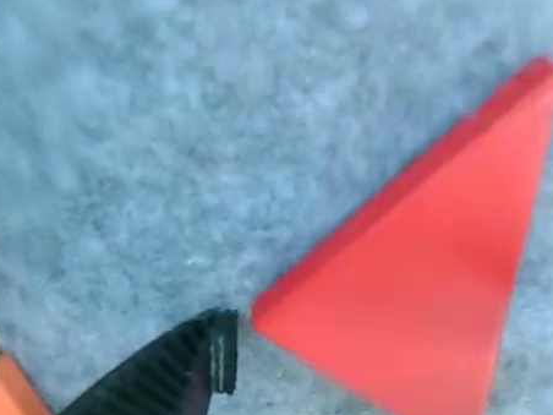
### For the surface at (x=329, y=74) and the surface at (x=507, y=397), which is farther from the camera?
surface at (x=507, y=397)

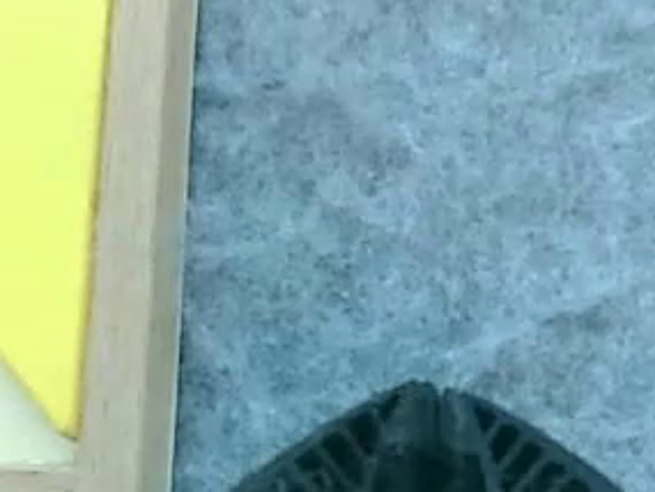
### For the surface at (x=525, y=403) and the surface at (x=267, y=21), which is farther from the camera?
surface at (x=267, y=21)

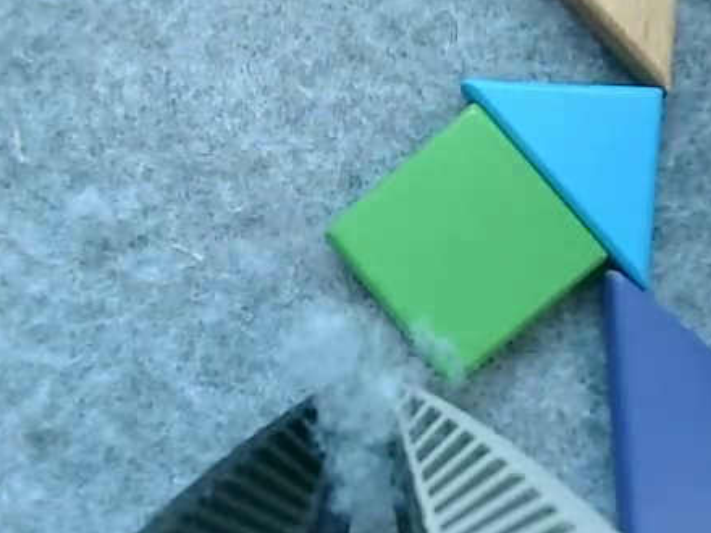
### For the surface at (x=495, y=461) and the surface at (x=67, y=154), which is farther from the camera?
surface at (x=67, y=154)

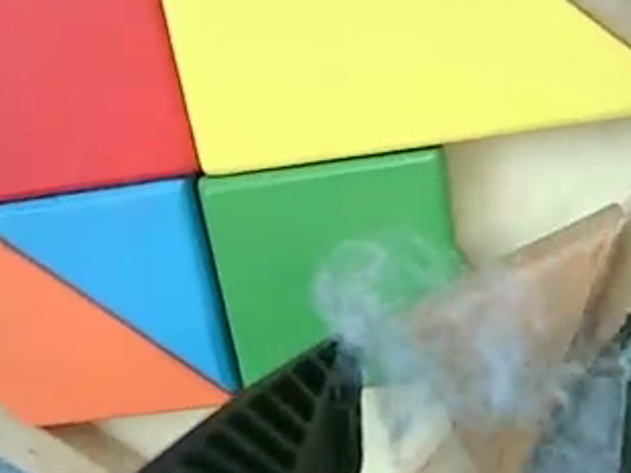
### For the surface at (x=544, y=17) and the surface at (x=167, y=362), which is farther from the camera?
surface at (x=167, y=362)

